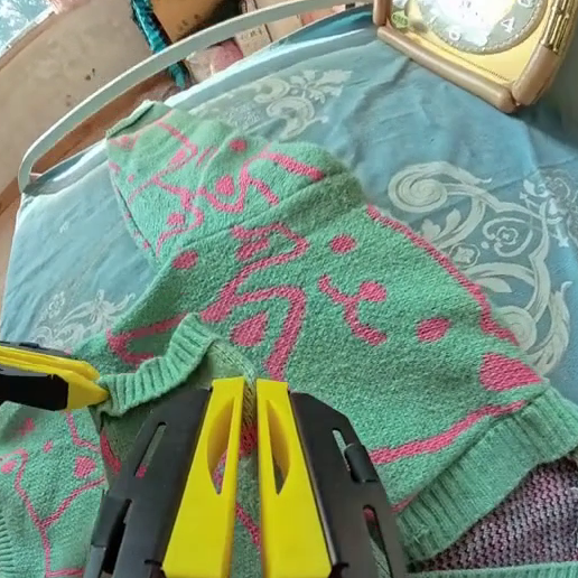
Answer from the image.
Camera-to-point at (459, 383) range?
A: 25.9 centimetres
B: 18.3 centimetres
B: 18.3 centimetres

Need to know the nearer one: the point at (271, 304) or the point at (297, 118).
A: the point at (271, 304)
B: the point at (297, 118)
A: the point at (271, 304)

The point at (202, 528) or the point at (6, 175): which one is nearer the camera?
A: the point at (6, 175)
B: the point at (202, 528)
B: the point at (202, 528)

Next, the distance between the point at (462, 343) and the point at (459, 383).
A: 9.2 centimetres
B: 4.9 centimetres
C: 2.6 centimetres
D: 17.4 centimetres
C: 2.6 centimetres

